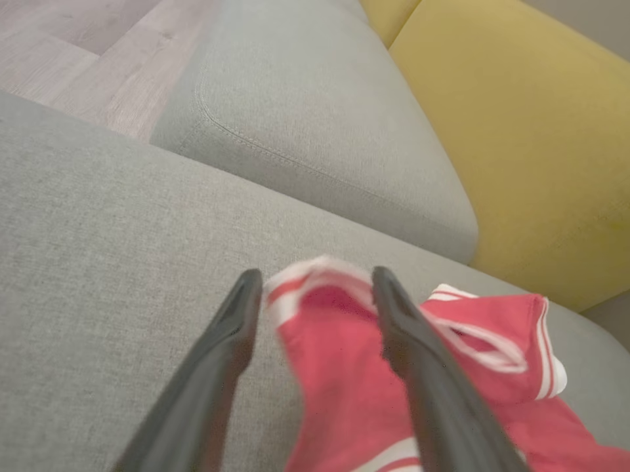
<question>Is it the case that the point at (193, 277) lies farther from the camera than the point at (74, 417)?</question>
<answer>Yes</answer>
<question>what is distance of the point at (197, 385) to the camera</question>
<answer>6 centimeters</answer>
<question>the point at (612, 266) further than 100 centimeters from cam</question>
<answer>No</answer>
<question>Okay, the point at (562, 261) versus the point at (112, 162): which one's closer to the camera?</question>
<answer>The point at (112, 162)</answer>
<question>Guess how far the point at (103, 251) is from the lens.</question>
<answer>18 centimeters</answer>
